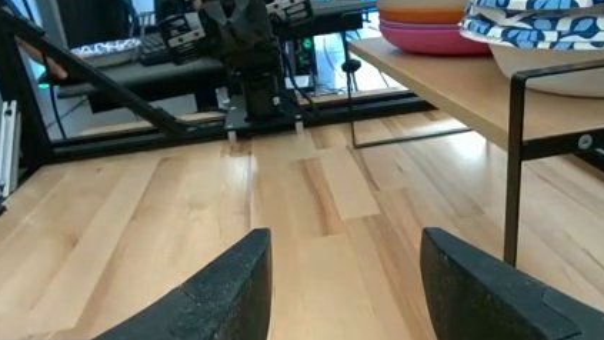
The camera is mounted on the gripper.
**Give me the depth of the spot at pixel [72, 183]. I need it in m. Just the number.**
0.654

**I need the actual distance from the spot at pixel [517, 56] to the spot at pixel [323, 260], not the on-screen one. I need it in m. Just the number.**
0.229

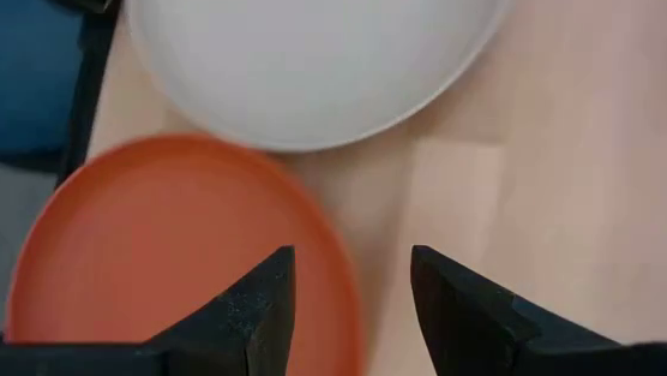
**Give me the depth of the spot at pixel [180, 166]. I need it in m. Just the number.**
0.199

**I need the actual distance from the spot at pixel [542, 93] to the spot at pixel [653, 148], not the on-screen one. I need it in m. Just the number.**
0.053

